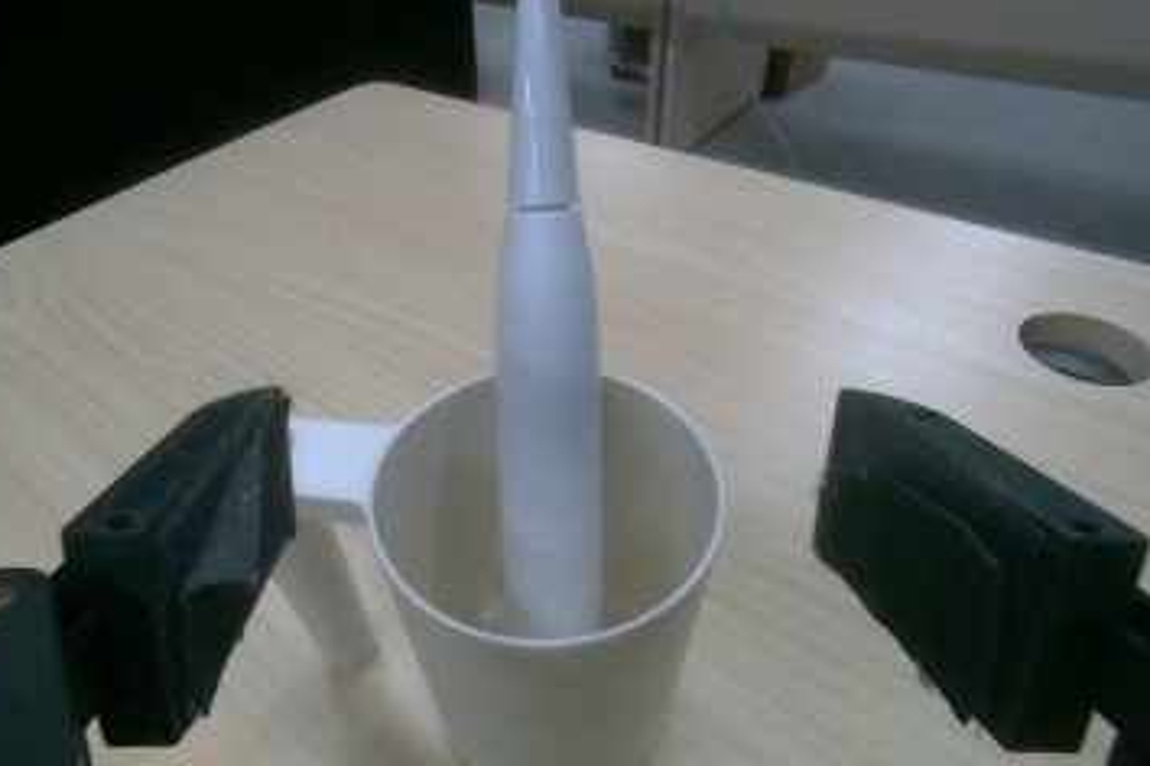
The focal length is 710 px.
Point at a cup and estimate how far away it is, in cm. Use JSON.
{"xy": [557, 692], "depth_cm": 13.7}
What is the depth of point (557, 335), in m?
0.151
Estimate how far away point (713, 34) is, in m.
1.763
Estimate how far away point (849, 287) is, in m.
0.350
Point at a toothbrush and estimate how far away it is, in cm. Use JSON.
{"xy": [547, 391], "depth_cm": 15.4}
